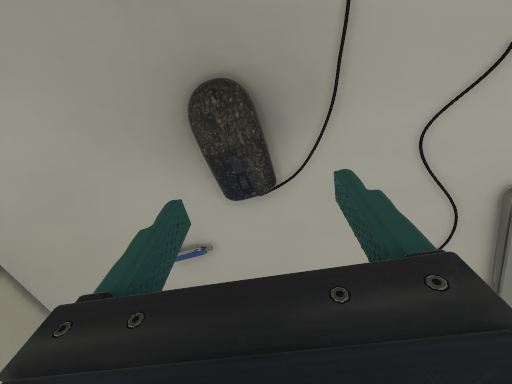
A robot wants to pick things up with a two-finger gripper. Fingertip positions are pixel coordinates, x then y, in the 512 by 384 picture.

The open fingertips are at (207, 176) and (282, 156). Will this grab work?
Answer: Yes

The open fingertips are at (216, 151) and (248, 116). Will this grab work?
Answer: No

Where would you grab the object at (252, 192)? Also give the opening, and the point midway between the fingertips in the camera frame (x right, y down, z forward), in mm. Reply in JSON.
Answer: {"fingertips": [[196, 154], [276, 128]], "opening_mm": 78, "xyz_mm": [-19, -46, 224]}

